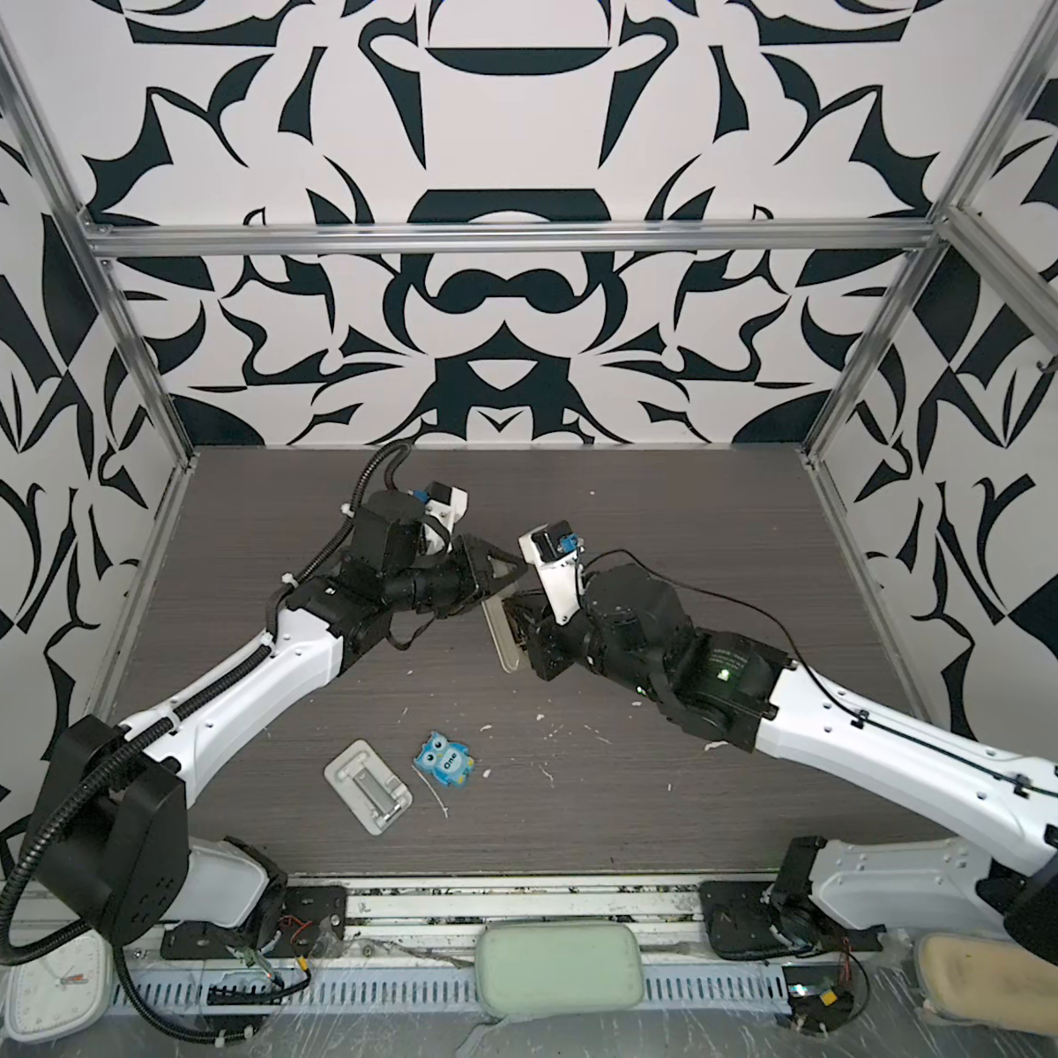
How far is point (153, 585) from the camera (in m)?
1.08
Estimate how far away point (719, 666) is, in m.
0.53
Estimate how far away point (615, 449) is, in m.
1.27
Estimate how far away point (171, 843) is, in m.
0.44
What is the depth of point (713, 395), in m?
1.19
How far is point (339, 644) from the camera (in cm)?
57.4
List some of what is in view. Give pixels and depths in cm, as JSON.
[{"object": "white phone stand", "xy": [377, 797], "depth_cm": 82.1}]
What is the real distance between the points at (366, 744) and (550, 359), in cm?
67.5
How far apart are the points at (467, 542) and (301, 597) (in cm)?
18.6
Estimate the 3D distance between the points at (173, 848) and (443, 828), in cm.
43.9
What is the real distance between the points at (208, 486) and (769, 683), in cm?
101.4
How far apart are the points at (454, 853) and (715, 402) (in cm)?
86.5
